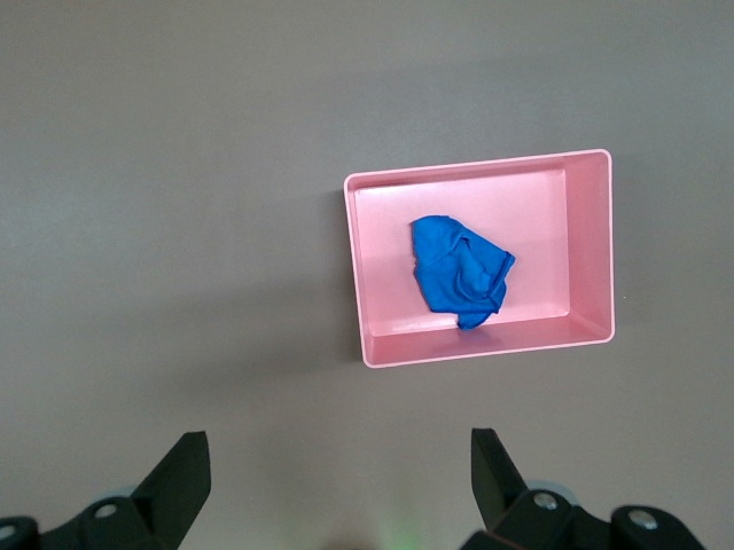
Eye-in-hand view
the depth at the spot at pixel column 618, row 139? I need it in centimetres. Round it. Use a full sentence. The distance between the lens and the spot at pixel column 618, row 139 is 60 cm.
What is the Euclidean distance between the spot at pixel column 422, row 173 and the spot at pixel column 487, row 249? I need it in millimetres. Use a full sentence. The actual distance between the spot at pixel column 422, row 173 and the spot at pixel column 487, row 249 is close to 147 mm.
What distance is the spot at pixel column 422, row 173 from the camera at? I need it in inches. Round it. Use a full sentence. The camera sees the spot at pixel column 422, row 173 at a depth of 22 in.
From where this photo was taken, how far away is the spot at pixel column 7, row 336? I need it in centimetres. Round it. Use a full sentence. The distance from the camera to the spot at pixel column 7, row 336 is 64 cm.
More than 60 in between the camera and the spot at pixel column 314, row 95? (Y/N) N
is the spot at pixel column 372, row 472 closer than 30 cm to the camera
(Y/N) N
